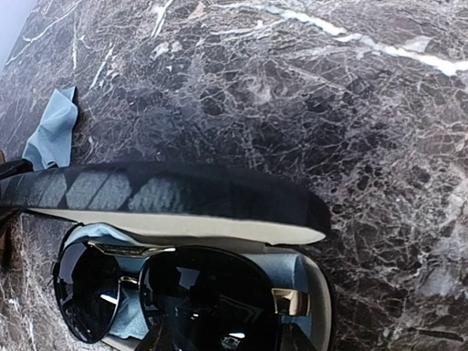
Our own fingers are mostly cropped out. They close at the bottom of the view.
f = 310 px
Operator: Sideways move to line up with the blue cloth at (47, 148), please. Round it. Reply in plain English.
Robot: For the fingers to line up with the blue cloth at (47, 148), the hand should shift 0.14 meters left.
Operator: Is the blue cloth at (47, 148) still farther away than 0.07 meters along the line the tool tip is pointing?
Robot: yes
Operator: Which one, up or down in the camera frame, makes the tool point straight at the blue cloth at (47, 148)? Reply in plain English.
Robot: The gripper, to aim squarely at the blue cloth at (47, 148), must move in the image up.
